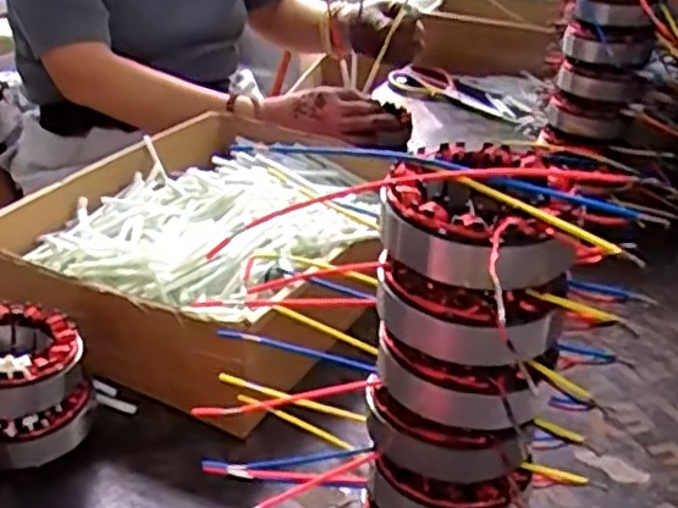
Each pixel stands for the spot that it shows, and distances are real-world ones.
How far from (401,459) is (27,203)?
1.192 feet

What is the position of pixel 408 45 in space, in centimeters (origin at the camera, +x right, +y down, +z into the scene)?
(8.5, -25.5, 99.3)

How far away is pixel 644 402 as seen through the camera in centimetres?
60.4

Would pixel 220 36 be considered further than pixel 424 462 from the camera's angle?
Yes

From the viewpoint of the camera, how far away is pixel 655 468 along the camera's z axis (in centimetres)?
53.9

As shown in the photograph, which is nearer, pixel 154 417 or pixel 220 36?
pixel 154 417

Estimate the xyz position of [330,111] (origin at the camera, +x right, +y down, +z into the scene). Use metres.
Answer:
(-0.010, -0.158, 0.901)

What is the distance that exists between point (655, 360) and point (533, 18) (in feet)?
2.94

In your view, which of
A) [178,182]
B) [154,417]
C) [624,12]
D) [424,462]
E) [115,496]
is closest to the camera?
[424,462]

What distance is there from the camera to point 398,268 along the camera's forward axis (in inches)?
14.03

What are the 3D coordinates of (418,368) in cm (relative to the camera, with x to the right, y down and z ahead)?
(3.7, 5.3, 37.5)

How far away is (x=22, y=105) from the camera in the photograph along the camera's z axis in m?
1.17

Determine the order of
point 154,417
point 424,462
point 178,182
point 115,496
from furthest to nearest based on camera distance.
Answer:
1. point 178,182
2. point 154,417
3. point 115,496
4. point 424,462

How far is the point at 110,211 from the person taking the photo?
64.2cm

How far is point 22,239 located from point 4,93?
0.61 metres

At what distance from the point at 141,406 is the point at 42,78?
643 millimetres

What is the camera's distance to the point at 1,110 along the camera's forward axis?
115.8cm

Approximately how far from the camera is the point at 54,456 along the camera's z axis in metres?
0.50

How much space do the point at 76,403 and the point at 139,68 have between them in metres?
0.60

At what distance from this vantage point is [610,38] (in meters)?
0.79

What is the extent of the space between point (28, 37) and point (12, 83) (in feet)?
0.77

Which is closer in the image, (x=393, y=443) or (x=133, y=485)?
(x=393, y=443)

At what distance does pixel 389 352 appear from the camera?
39.1cm
